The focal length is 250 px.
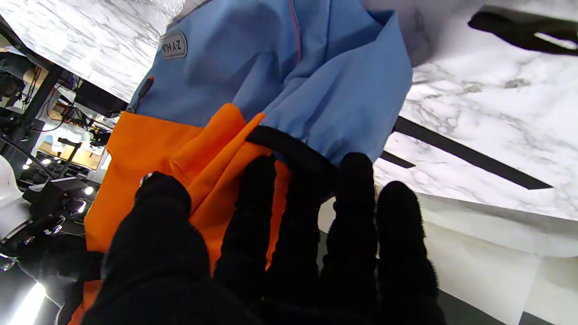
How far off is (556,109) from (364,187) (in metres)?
0.170

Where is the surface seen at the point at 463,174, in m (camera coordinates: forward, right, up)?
(0.315, 0.231, -0.002)

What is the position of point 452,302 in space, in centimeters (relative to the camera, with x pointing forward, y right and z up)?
(53.0, 36.7, -28.2)

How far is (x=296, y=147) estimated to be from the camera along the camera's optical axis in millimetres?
125

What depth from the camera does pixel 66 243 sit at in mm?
249

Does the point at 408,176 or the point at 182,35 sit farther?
the point at 408,176

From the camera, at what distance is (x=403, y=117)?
0.827ft

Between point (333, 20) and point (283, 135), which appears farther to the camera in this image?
point (333, 20)

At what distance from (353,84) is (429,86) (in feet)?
0.342

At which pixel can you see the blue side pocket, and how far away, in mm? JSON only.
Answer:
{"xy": [343, 100], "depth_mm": 133}

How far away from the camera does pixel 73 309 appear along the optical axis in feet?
0.784

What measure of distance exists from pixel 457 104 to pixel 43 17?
627mm

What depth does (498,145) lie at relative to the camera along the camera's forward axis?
23.1cm

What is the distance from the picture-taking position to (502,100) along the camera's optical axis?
181 millimetres

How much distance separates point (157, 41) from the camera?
32.1 centimetres

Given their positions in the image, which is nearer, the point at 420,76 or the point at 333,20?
the point at 333,20

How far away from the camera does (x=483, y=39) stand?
145 millimetres

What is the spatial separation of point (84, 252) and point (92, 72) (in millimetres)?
606
